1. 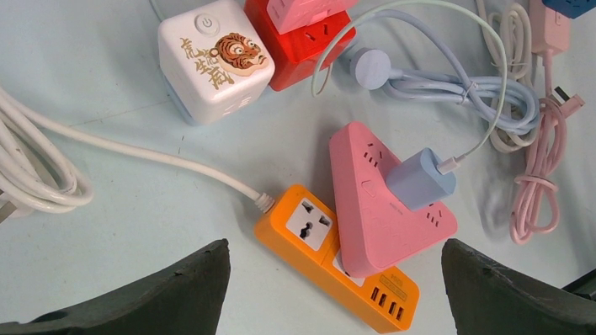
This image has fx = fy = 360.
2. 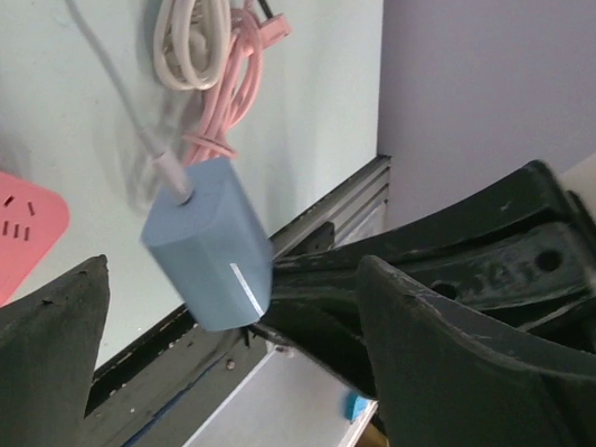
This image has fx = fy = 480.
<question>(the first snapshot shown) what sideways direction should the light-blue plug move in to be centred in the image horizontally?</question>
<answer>left</answer>
